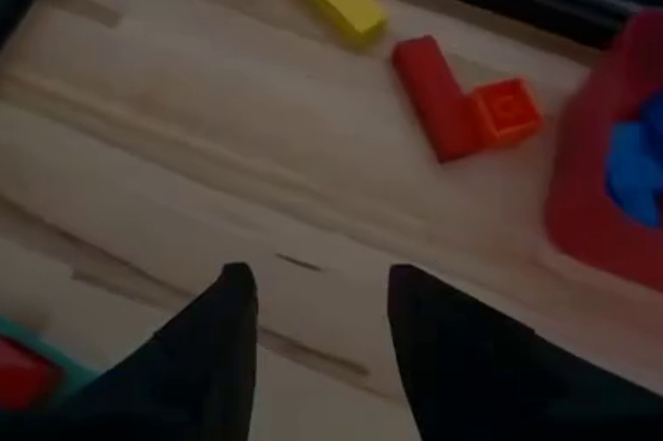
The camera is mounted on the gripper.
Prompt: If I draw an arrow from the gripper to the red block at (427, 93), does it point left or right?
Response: Right

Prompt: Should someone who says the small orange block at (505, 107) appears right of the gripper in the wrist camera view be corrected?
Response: No

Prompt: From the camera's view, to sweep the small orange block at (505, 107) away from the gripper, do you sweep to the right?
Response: Yes

